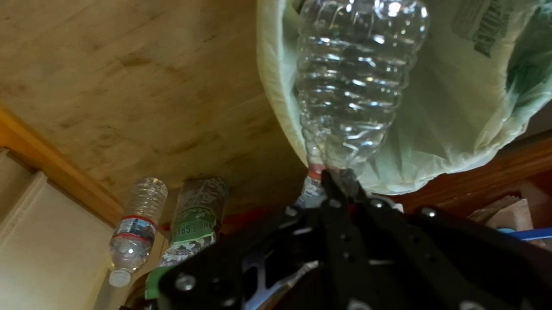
For a 10 centimetres opening, is the bottle at (x=133, y=238) narrow enough? Reply YES or NO.
YES
What does the bottle at (x=133, y=238) measure lengthwise? (in centimeters)
19.6 centimetres
Report the depth value at the bottle at (x=133, y=238). (in centimeters)
49.5 centimetres
